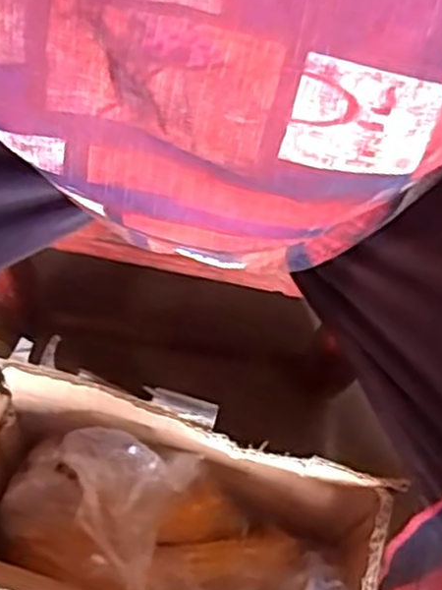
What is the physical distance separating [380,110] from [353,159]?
0.020m

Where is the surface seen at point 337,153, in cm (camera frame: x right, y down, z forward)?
(3.9, -4.8, 25.3)

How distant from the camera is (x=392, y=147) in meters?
0.246

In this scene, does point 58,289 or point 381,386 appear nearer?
point 381,386

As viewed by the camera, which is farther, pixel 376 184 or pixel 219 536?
pixel 219 536

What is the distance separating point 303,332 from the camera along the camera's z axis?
0.764 meters

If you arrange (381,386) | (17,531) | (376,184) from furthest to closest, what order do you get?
1. (17,531)
2. (381,386)
3. (376,184)

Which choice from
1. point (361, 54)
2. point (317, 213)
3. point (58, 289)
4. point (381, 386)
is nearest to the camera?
point (361, 54)

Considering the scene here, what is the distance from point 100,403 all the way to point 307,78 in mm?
361

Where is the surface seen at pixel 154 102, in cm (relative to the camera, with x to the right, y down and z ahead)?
(-2.4, -6.9, 26.3)

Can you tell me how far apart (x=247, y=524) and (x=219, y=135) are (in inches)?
18.69

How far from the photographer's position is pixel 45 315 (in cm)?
71.9

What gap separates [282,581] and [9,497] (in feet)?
0.755

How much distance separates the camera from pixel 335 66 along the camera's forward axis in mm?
243

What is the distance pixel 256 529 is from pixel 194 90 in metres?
0.489

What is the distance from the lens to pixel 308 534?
660 mm

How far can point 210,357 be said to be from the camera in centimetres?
76.2

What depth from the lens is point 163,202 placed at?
1.000 ft

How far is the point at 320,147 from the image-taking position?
25.4 centimetres

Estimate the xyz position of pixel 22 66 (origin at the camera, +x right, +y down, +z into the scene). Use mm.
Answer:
(-73, -84, 265)

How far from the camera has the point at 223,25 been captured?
248 millimetres

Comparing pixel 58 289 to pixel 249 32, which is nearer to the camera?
pixel 249 32

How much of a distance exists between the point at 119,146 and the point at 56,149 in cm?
2.5
